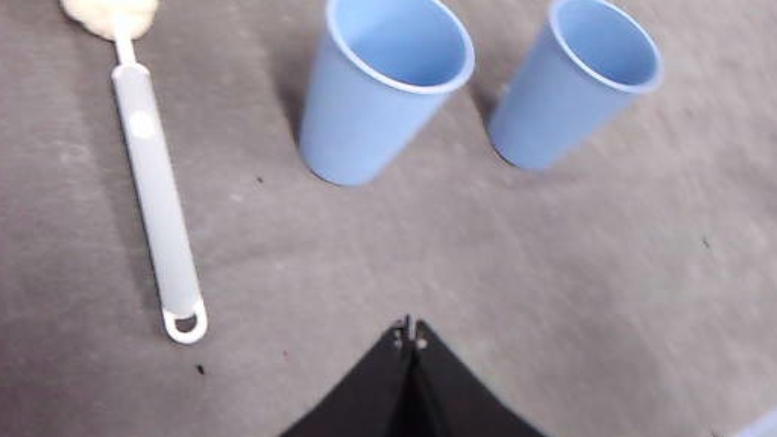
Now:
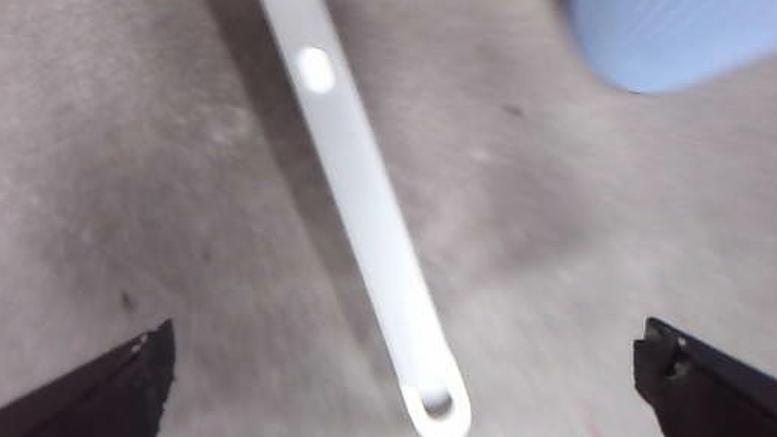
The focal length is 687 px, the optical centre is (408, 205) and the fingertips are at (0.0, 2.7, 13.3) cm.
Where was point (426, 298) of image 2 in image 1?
[190, 260]
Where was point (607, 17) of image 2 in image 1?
[314, 125]
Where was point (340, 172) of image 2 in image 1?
[146, 181]
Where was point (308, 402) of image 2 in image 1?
[94, 314]
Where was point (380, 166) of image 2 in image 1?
[173, 186]
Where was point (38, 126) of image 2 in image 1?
out of view
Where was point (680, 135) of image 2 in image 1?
[355, 207]
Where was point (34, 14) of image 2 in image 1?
out of view
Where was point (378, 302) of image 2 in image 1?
[156, 257]
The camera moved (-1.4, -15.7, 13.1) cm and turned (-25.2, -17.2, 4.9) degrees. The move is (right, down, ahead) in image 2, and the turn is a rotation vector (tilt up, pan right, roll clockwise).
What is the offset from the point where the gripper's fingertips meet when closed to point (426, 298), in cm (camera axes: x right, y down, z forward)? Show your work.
Same point in image 1: (190, 260)
Lens distortion: small
Corrected for the turn = (190, 260) rotated by (25.2, 17.2, -4.9) degrees = (392, -40)
Parallax in y = -40 - 298 = -338 px
Pixels from centre = -40 - 205 = -245 px
Depth = (focal length × move down - pixels from centre × move ahead) / parallax = (687 × (-15.7) - (-245) × 13.1) / (-338) = (-10785.9 - (-3209.5)) / (-338) = -7576.4 / (-338) = 22.4 cm
Right of the camera = (x - centre x) × depth / focal length = (426 - 408) × 22.4 / 687 = 0.6 cm
Down from the camera = (y - centre y) × depth / focal length = (298 - 205) × 22.4 / 687 = 3.0 cm
From the fingertips = (right, down, depth) - fingertips = (0.6, 3.0, 22.4) - (0.0, 2.7, 13.3) = (0.6, 0.3, 9.1) cm
Is that point where the fingertips would close? no
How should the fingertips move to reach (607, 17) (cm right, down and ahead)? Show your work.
Same point in image 1: (314, 125)
Lens distortion: small
Corrected for the turn = (314, 125) rotated by (25.2, 17.2, -4.9) degrees = (504, -224)
Parallax in y = -224 - 17 = -241 px
Pixels from centre = -224 - 205 = -429 px
Depth = (focal length × move down - pixels from centre × move ahead) / parallax = (687 × (-15.7) - (-429) × 13.1) / (-241) = (-10785.9 - (-5619.9)) / (-241) = -5166 / (-241) = 21.4 cm
Right of the camera = (x - centre x) × depth / focal length = (607 - 408) × 21.4 / 687 = 6.2 cm
Down from the camera = (y - centre y) × depth / focal length = (17 - 205) × 21.4 / 687 = -5.9 cm
From the fingertips = (right, down, depth) - fingertips = (6.2, -5.9, 21.4) - (0.0, 2.7, 13.3) = (6.2, -8.6, 8.1) cm
Is that point where the fingertips would close? no
